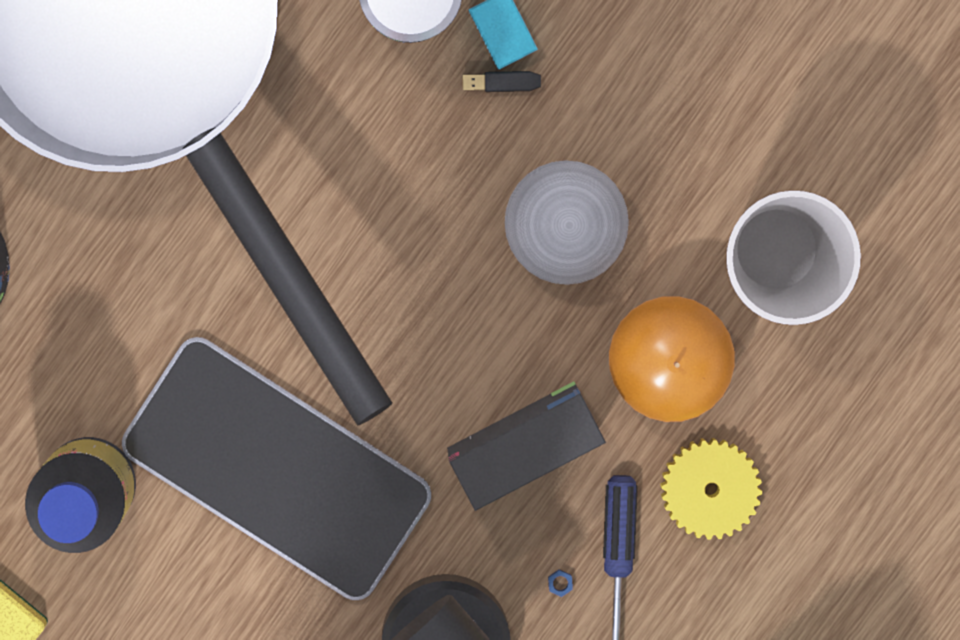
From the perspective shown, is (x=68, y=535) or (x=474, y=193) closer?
(x=68, y=535)

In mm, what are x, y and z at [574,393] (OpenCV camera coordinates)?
(50, 39, 2009)

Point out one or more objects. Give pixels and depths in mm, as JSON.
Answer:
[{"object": "nut", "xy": [564, 590], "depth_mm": 2071}, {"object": "bottle", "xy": [80, 495], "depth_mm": 1930}]

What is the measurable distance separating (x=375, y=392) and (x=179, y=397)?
0.157 meters

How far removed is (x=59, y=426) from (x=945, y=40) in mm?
529

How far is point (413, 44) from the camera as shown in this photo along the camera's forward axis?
2054 mm

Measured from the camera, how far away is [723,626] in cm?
208.1

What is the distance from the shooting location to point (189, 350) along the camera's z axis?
2.055 meters

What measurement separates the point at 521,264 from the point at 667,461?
0.135m

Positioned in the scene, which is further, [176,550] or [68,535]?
[176,550]

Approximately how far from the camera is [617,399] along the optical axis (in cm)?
207.1

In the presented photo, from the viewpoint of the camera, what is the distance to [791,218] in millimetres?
2062

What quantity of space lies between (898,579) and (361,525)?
0.298m

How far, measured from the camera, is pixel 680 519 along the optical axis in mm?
2063

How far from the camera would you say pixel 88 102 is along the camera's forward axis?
2.049 meters

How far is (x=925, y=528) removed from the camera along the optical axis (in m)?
2.079

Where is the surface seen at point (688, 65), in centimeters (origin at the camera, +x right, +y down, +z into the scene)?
(11.4, -13.9, 205.8)
